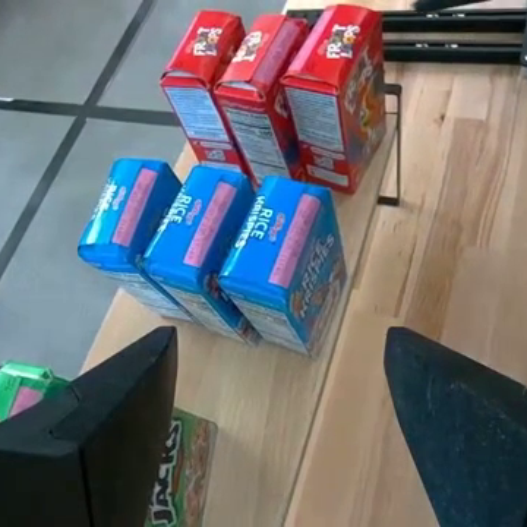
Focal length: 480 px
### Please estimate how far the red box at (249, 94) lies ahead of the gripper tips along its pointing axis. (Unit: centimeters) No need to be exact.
24 cm

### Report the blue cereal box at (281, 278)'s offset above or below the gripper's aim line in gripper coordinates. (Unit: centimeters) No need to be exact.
3 cm down

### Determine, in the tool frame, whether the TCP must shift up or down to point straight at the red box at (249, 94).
Up

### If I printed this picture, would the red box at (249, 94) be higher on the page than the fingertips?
Yes

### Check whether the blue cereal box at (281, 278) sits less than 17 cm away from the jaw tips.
Yes

